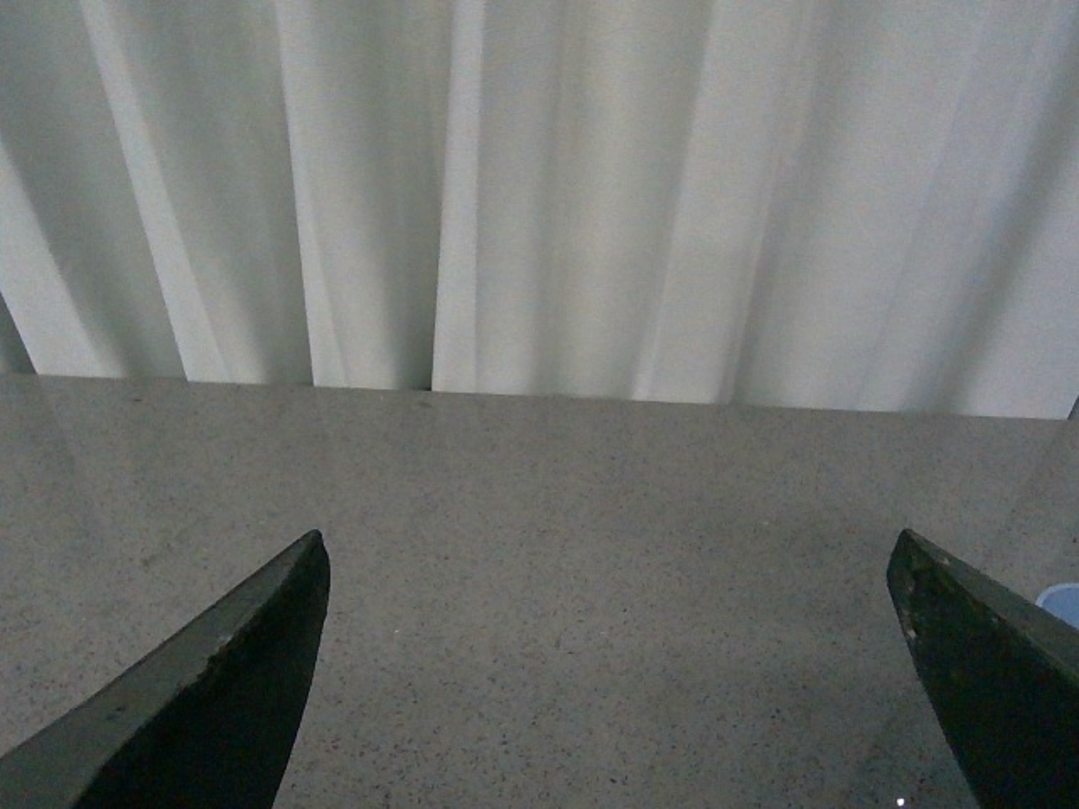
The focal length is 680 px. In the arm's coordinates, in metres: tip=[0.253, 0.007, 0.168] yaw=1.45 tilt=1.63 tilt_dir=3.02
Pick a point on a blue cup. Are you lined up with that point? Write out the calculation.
Blue cup: pixel (1062, 600)
Where the gripper would land if lowered straight down: below the picture
Gap right in the picture ≈ 0.269 m
Gap up in the picture ≈ 0.185 m
Picture right, in the arm's axes = (cos(yaw), sin(yaw)) = (cos(1.45), sin(1.45)) = (0.121, 0.993)
Picture up, in the arm's axes = (-sin(yaw), cos(yaw)) = (-0.993, 0.121)
Move = gap right · picture right + gap up · picture up = 0.269 · (0.121, 0.993) + 0.185 · (-0.993, 0.121) = (-0.151, 0.290) m
Goal = tip + move = (0.253, 0.007) + (-0.151, 0.290) = (0.102, 0.297) m
Distance to move = √((-0.151)² + 0.290²) = 0.327 m
Lined up (within 0.02 m)? 0.327 ≥ 0.02, so no
